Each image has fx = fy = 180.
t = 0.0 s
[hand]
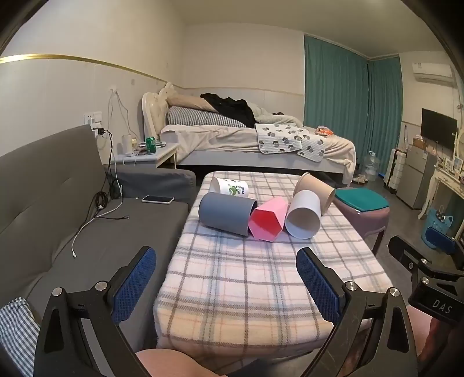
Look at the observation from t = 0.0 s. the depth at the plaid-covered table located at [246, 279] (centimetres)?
Depth: 24.4 cm.
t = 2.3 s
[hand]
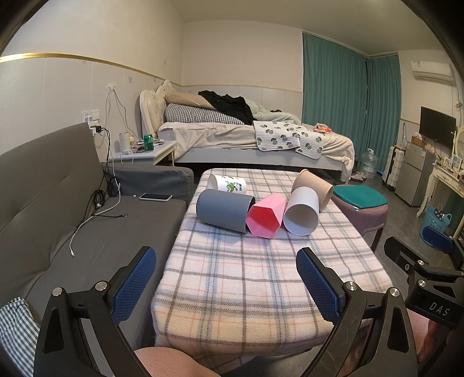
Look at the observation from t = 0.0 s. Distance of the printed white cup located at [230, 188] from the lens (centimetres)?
Close to 41.0 cm.
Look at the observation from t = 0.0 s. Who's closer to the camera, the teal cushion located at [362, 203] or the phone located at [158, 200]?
Looks like the teal cushion.
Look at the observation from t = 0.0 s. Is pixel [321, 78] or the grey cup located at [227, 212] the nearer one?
Looks like the grey cup located at [227, 212].
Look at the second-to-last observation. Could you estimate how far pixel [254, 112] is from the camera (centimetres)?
Somewhere near 187.2 cm.
